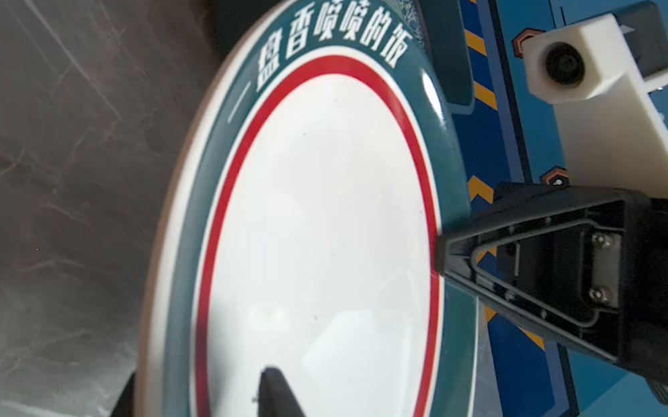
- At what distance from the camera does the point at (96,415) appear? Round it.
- 17 centimetres
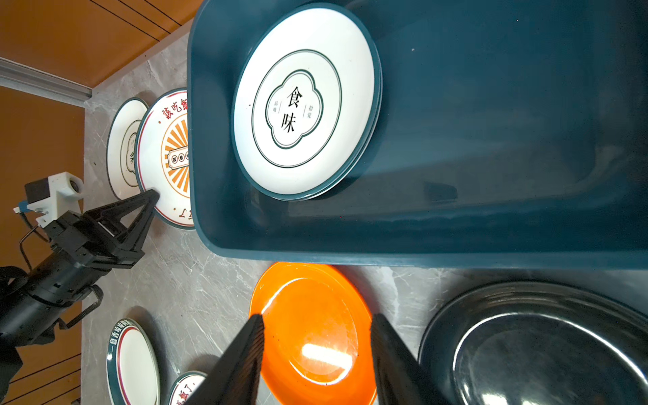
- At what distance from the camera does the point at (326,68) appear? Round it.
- 21 centimetres
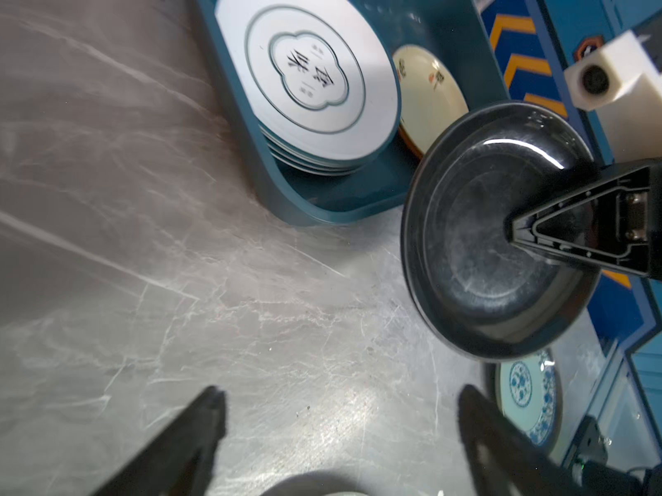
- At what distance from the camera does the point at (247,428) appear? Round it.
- 20 centimetres
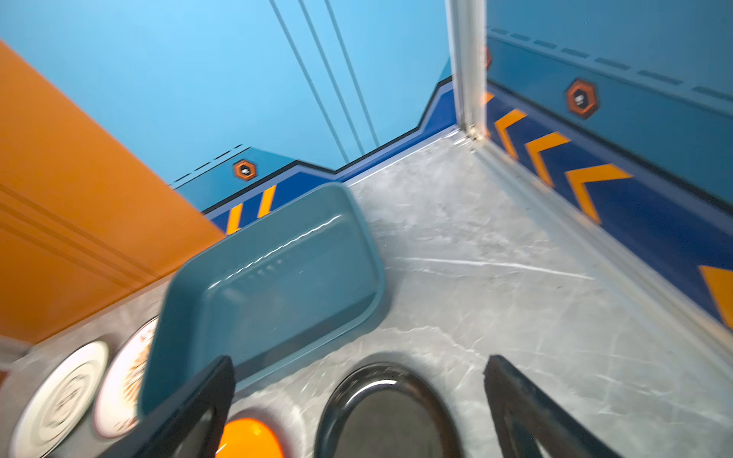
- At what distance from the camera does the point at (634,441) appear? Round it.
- 21 centimetres
